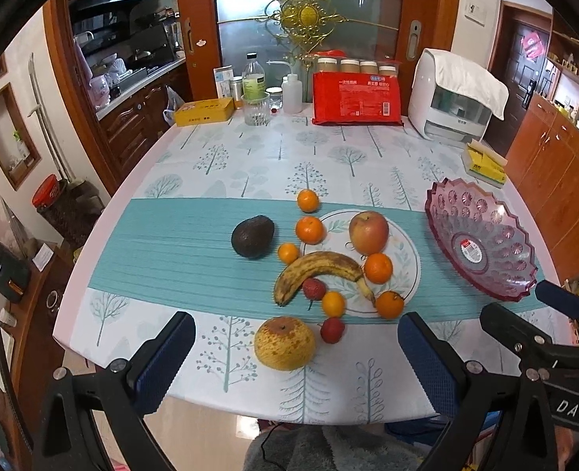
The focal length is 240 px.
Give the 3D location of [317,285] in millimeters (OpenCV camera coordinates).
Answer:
(38, 68, 321)

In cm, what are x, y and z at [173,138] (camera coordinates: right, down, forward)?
(-35.6, -30.1, 64.6)

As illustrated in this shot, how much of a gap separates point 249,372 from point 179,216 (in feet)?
1.043

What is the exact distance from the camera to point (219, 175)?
1.689ft

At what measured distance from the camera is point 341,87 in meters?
0.577

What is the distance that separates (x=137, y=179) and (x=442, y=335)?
2.397ft

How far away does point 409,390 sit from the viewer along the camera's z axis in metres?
0.249

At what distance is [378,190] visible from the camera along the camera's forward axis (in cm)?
48.3

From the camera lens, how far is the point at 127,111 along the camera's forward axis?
119.1 centimetres

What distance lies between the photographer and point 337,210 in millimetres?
447

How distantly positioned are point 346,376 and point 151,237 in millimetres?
406

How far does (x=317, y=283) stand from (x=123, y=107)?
5.400ft

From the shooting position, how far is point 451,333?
0.293 m

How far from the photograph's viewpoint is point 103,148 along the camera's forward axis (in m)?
1.010

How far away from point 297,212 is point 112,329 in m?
0.389

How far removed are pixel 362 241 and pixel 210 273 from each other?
24.2cm

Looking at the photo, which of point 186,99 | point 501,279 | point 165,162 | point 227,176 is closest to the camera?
point 501,279

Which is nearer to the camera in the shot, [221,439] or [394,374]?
[394,374]

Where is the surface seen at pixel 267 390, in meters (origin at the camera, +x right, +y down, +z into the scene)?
(-0.028, 0.194, 0.262)

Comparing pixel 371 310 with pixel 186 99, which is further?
pixel 186 99

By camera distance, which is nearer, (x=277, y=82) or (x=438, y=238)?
(x=438, y=238)

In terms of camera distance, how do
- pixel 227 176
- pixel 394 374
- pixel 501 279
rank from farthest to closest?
pixel 227 176
pixel 501 279
pixel 394 374

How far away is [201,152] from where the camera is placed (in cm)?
58.2
